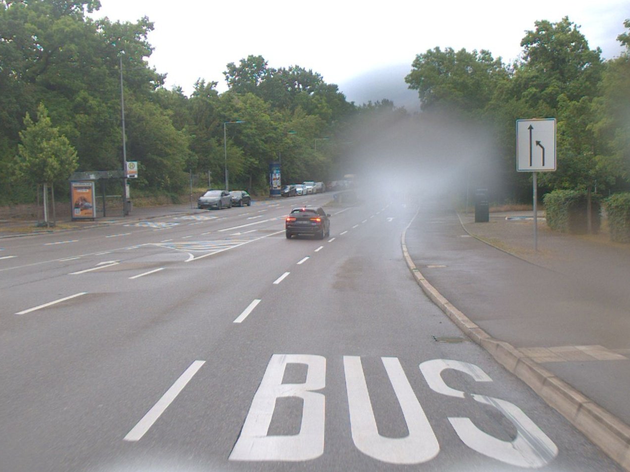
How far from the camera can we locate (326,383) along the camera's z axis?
24.7 ft

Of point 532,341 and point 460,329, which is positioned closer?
point 532,341

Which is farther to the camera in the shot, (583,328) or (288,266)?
(288,266)

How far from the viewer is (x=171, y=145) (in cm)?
7304

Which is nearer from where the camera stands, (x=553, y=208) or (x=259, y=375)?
(x=259, y=375)

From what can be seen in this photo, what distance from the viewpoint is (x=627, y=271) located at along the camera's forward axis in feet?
60.5

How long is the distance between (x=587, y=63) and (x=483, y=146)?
41.3ft

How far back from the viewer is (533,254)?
2508 centimetres

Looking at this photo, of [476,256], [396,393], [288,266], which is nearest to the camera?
[396,393]

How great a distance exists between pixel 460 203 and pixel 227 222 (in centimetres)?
2994

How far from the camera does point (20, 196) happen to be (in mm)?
49859

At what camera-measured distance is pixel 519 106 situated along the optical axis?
6343cm

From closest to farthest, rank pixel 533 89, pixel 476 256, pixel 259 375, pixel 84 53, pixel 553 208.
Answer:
pixel 259 375, pixel 476 256, pixel 553 208, pixel 84 53, pixel 533 89

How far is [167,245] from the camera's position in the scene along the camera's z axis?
3188cm

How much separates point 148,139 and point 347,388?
65942 millimetres

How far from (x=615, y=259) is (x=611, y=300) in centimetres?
923

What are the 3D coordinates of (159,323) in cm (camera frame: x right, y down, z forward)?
(-218, 117, 1135)

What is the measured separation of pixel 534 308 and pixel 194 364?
247 inches

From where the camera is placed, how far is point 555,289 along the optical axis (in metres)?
15.5

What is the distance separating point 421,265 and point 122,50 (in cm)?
3879

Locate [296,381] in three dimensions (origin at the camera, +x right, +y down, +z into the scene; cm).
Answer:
(-17, 130, 760)

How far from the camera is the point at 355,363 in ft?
28.5

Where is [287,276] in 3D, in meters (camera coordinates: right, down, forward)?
(-0.69, 0.96, 19.87)
